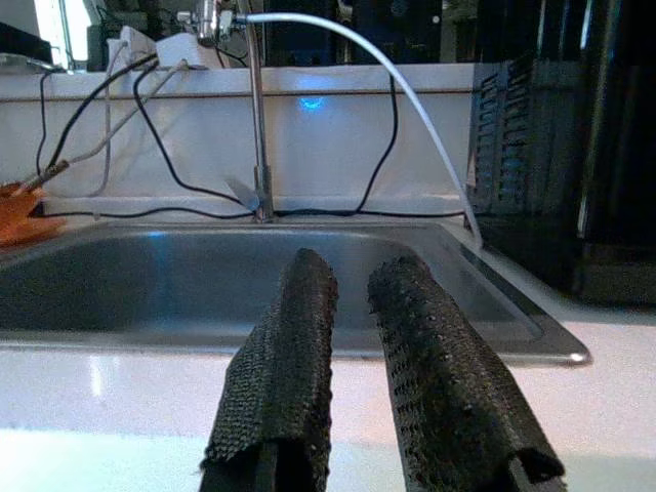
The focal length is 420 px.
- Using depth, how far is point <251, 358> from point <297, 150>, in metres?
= 0.626
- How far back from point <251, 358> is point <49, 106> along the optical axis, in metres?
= 0.603
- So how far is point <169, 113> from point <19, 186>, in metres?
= 0.235
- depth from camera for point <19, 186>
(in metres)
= 0.565
